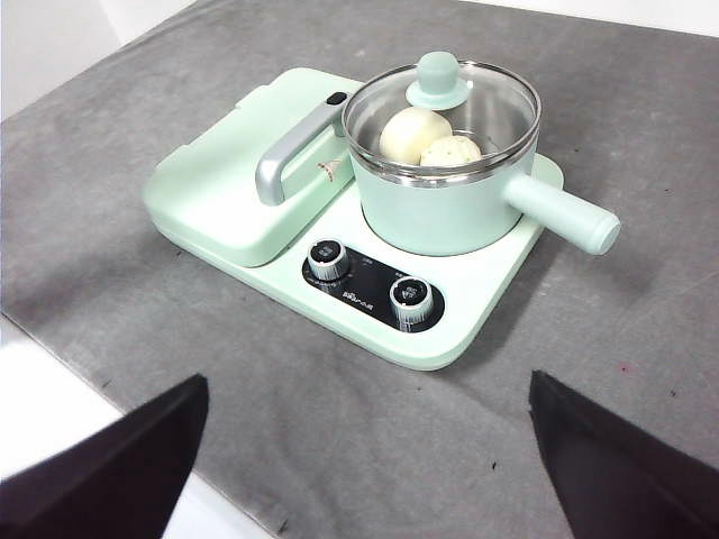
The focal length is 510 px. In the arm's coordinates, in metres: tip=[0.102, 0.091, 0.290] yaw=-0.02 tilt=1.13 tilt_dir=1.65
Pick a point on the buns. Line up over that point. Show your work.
Buns: pixel (430, 139)
Spot straight below the gripper: below the image
Gap right in the image ≈ 0.025 m
Gap up in the image ≈ 0.310 m
Image right, in the arm's axes = (cos(yaw), sin(yaw)) = (cos(-0.02), sin(-0.02)) = (1.000, -0.020)
Image up, in the arm's axes = (-sin(yaw), cos(yaw)) = (0.020, 1.000)
Move = gap right × image right + gap up × image up = 0.025 × (1.000, -0.020) + 0.310 × (0.020, 1.000) = (0.031, 0.309) m
Goal = tip + move = (0.102, 0.091) + (0.031, 0.309) = (0.133, 0.400) m
Length of the move = √(0.031² + 0.309²) = 0.311 m
Lined up before moving (within 0.02 m)? 0.311 ≥ 0.02, so no
